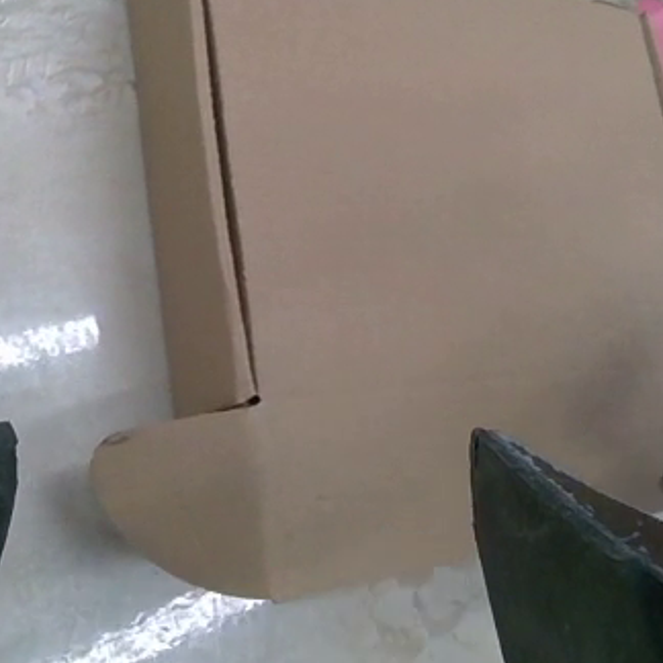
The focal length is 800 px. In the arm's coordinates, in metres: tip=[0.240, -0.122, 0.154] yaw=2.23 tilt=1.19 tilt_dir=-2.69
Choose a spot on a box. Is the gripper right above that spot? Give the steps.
Box: pixel (422, 228)
Going straight down, the gripper lands at: (52, 493)
Offset right in the image ≈ 0.111 m
Offset up in the image ≈ 0.095 m
Image right, in the arm's axes = (cos(yaw), sin(yaw)) = (cos(2.23), sin(2.23)) = (-0.612, 0.790)
Image up, in the arm's axes = (-sin(yaw), cos(yaw)) = (-0.790, -0.612)
Move = offset right * image right + offset up * image up = 0.111 * (-0.612, 0.790) + 0.095 * (-0.790, -0.612) = (-0.143, 0.030) m
Goal = tip + move = (0.240, -0.122) + (-0.143, 0.030) = (0.097, -0.092) m
Distance to move = sqrt((-0.143)^2 + 0.030^2) = 0.146 m
Lined up (within 0.02 m)? 0.146 >= 0.02, so no
